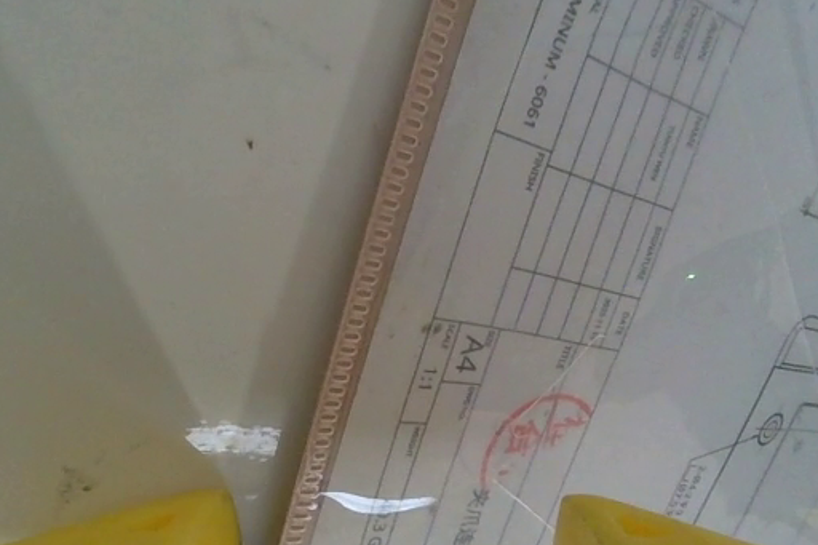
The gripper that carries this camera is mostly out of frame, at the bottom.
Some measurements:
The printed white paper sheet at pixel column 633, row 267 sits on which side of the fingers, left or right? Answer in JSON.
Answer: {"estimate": "right"}
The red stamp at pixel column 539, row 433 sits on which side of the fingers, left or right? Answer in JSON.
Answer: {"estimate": "right"}
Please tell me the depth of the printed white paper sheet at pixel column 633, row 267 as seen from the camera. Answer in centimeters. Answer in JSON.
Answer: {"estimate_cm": 10.6}
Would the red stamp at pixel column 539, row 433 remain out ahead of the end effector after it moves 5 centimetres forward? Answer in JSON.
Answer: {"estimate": false}
